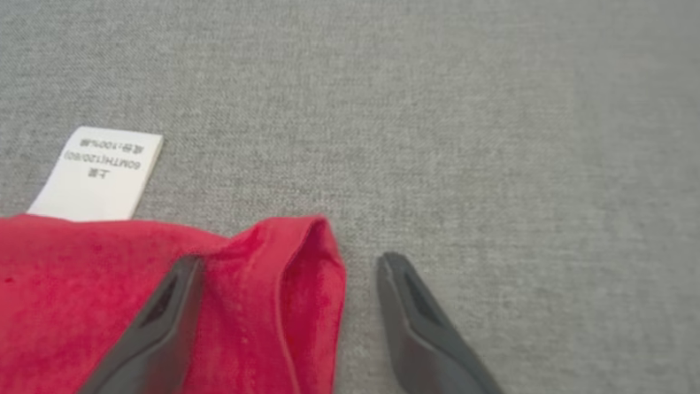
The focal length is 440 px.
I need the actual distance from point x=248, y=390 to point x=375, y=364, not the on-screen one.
2.7 cm.
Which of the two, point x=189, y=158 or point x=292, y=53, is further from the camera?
Point x=292, y=53.
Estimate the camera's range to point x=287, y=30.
14.1 cm.
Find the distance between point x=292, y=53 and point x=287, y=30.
1.1 cm.
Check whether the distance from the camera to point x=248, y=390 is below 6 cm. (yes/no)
No.
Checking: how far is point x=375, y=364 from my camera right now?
9.0 cm.
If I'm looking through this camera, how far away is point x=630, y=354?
9.3 cm.
